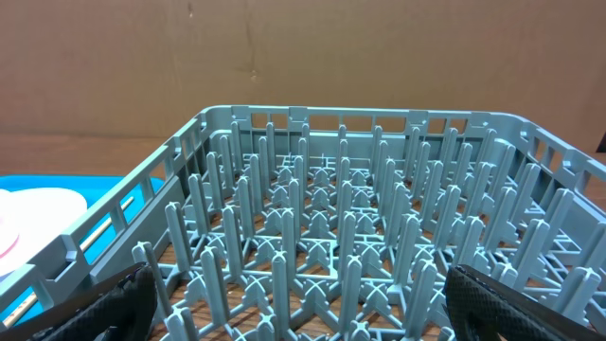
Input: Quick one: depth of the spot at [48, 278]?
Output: 21.1 centimeters
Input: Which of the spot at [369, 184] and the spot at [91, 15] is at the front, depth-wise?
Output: the spot at [369, 184]
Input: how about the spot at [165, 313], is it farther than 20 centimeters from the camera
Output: yes
